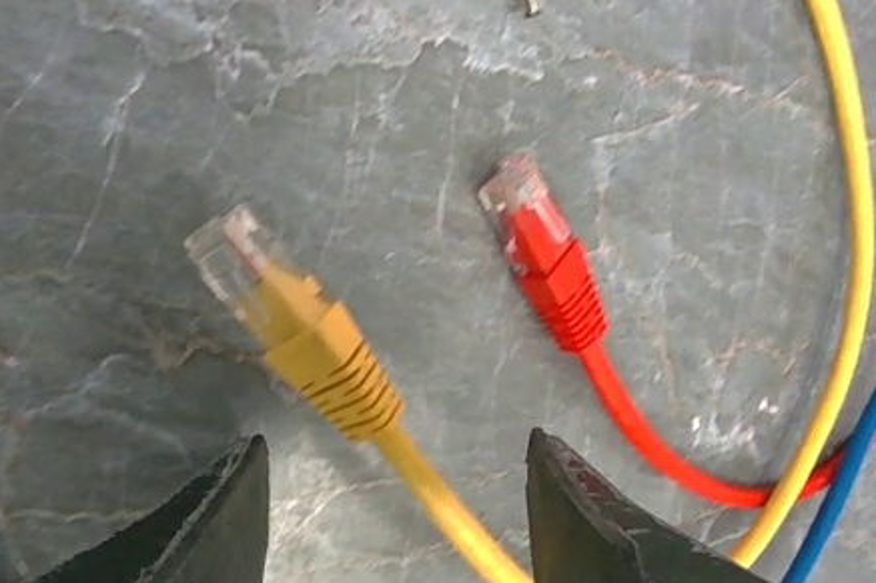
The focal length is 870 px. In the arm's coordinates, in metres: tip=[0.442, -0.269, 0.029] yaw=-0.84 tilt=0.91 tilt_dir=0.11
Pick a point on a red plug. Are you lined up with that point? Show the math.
Red plug: pixel (540, 243)
Spot straight below the gripper: (368, 447)
Gap right in the image ~ 0.039 m
Gap up in the image ~ 0.035 m
Image right, in the arm's axes = (cos(yaw), sin(yaw)) = (cos(-0.84), sin(-0.84)) = (0.667, -0.745)
Image up, in the arm's axes = (-sin(yaw), cos(yaw)) = (0.745, 0.667)
Move = gap right * image right + gap up * image up = 0.039 * (0.667, -0.745) + 0.035 * (0.745, 0.667) = (0.052, -0.006) m
Goal = tip + move = (0.442, -0.269) + (0.052, -0.006) = (0.494, -0.275) m
Distance to move = sqrt(0.052**2 + (-0.006)**2) = 0.052 m
Lined up (within 0.02 m)? 0.052 >= 0.02, so no
